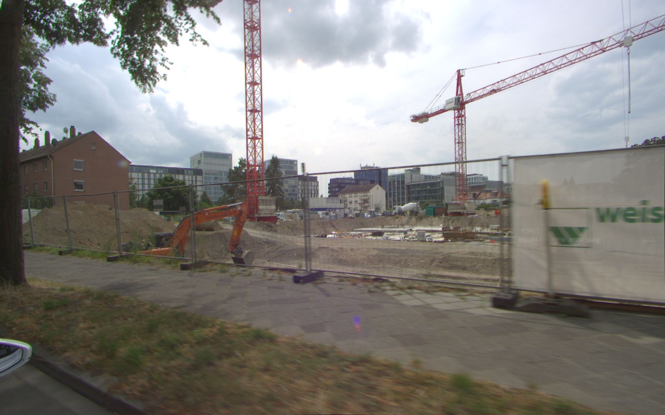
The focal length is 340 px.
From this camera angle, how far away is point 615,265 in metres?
4.14

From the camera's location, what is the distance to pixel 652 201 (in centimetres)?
393

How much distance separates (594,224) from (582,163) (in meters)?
0.75

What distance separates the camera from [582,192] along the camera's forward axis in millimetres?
4284

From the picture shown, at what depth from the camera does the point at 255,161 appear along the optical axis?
56839mm

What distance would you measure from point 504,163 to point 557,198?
0.79 meters

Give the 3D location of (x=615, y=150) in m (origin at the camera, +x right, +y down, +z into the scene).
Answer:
(3.41, -0.73, 4.10)

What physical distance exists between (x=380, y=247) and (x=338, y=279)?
996 cm

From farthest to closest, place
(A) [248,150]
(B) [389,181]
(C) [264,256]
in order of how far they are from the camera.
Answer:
(A) [248,150]
(C) [264,256]
(B) [389,181]

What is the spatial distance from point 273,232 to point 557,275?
4161 cm

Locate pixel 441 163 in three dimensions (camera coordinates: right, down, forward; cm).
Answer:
(166, -75, 523)

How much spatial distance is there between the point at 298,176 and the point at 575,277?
183 inches

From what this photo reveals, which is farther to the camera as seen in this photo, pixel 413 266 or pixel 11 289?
pixel 413 266

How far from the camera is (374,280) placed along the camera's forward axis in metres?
22.1

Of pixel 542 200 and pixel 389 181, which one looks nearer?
pixel 542 200

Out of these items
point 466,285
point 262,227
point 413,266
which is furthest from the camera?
point 262,227

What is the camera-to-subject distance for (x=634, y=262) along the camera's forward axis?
4052 mm

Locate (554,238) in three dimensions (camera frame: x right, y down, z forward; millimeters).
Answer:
(2805, 305, 4304)

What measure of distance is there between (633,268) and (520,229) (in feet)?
4.10

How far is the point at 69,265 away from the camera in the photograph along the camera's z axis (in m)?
9.13

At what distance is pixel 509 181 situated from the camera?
4689 millimetres

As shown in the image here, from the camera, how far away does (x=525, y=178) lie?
462cm

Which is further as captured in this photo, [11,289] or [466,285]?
[466,285]
